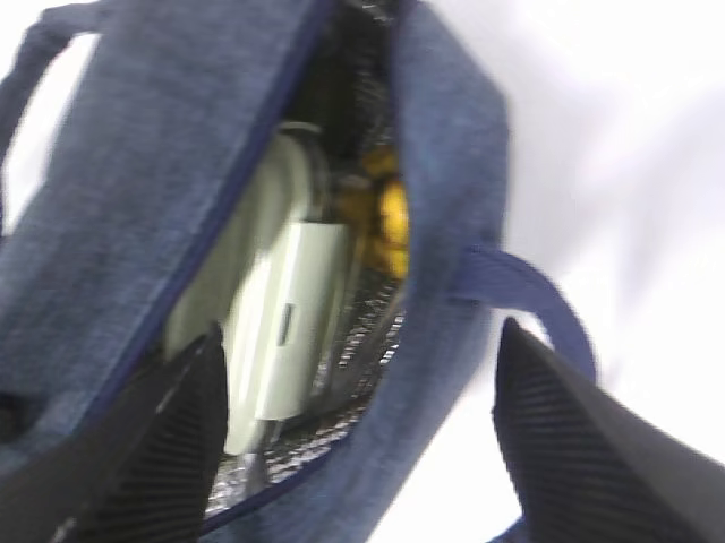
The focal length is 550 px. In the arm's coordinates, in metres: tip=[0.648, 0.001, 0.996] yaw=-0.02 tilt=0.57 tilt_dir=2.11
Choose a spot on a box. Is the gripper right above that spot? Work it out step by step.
Box: pixel (284, 328)
Spot straight below the gripper: (471, 311)
Error right in the image ≈ -0.061 m
Error up in the image ≈ 0.000 m
Image right, in the arm's axes = (cos(yaw), sin(yaw)) = (cos(-0.02), sin(-0.02)) = (1.000, -0.020)
Image up, in the arm's axes = (-sin(yaw), cos(yaw)) = (0.020, 1.000)
Move = error right × image right + error up × image up = -0.061 × (1.000, -0.020) + 0.000 × (0.020, 1.000) = (-0.061, 0.001) m
New position = tip + move = (0.648, 0.001) + (-0.061, 0.001) = (0.587, 0.002) m
Distance to move = √((-0.061)² + 0.001²) = 0.061 m
Lined up (within 0.02 m)? 0.061 ≥ 0.02, so no
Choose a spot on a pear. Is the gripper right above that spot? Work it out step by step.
Pear: pixel (385, 216)
Spot straight below the gripper: (471, 311)
Error right in the image ≈ -0.031 m
Error up in the image ≈ 0.049 m
Image right, in the arm's axes = (cos(yaw), sin(yaw)) = (cos(-0.02), sin(-0.02)) = (1.000, -0.020)
Image up, in the arm's axes = (-sin(yaw), cos(yaw)) = (0.020, 1.000)
Move = error right × image right + error up × image up = -0.031 × (1.000, -0.020) + 0.049 × (0.020, 1.000) = (-0.030, 0.050) m
New position = tip + move = (0.648, 0.001) + (-0.030, 0.050) = (0.618, 0.051) m
Distance to move = √((-0.030)² + 0.050²) = 0.058 m
Lined up (within 0.02 m)? 0.058 ≥ 0.02, so no
